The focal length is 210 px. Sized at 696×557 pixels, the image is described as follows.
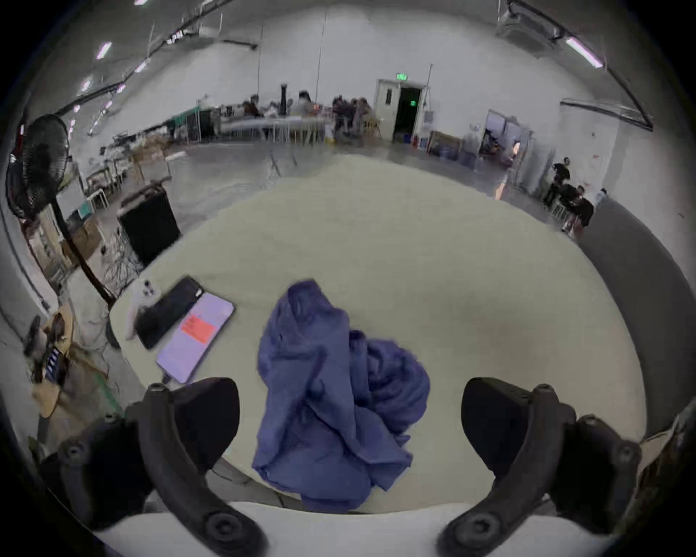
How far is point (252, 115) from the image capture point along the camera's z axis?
379.2cm

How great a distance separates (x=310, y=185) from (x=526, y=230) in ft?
3.449

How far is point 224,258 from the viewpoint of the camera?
0.399 m

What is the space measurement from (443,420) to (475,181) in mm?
4940

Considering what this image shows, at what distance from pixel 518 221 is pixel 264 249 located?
1.209 m

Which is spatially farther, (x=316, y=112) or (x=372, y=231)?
(x=316, y=112)

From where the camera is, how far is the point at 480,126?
14.115 ft

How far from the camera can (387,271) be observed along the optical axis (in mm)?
424

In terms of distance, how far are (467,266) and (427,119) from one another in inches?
262.34

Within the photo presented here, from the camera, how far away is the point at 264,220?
0.518m

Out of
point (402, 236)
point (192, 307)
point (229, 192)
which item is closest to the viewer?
point (192, 307)

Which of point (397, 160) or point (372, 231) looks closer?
point (372, 231)

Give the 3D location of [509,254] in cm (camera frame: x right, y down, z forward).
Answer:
(54.6, -8.5, 55.8)

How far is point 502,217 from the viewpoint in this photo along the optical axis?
2.646ft

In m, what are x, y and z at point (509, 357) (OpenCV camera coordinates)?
(0.306, 0.148, 0.296)

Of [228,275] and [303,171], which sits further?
[303,171]

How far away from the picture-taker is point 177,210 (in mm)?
1566

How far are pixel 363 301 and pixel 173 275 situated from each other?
16.05 inches

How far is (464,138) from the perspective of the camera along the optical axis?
4747 mm

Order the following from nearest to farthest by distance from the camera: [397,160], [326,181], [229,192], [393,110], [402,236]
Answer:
[402,236] → [326,181] → [229,192] → [397,160] → [393,110]

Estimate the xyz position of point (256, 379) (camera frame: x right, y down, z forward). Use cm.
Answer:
(-12.5, 13.8, 24.3)

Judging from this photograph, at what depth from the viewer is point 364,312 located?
344mm

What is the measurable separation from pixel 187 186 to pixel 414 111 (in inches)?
268.71
